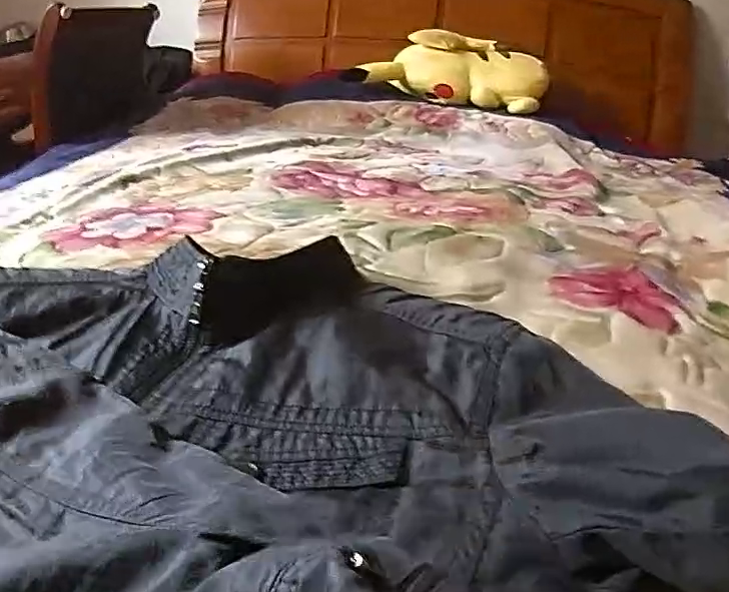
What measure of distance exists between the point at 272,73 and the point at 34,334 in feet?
4.913

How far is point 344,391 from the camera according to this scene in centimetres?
31.8

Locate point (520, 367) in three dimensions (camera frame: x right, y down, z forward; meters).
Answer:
(0.087, 0.038, 0.337)

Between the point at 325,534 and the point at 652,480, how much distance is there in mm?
134

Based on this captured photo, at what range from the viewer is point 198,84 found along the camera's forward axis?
1604mm

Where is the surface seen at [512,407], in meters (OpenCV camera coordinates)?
(0.075, 0.055, 0.306)

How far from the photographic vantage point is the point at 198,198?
72.9 cm

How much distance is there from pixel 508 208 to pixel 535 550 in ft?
1.923

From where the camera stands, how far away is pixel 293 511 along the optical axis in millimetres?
230

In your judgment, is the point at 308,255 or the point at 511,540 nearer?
the point at 511,540

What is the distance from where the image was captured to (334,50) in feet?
5.495

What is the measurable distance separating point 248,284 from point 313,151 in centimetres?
67.9

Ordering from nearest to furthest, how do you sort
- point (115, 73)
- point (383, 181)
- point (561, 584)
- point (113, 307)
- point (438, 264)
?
point (561, 584), point (113, 307), point (438, 264), point (383, 181), point (115, 73)

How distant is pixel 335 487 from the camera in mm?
248

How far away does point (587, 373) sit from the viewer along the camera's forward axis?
1.128ft

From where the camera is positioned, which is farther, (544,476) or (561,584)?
(544,476)

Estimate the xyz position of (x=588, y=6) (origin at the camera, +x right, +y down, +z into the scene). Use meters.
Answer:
(0.613, -0.864, 1.550)

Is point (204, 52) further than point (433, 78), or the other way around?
point (204, 52)

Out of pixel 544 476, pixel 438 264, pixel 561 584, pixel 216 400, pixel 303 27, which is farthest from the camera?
pixel 303 27

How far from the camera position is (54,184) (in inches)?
33.64

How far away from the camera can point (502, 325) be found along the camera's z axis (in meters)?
0.378

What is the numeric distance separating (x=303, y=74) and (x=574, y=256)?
4.331 feet

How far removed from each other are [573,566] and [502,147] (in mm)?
1102
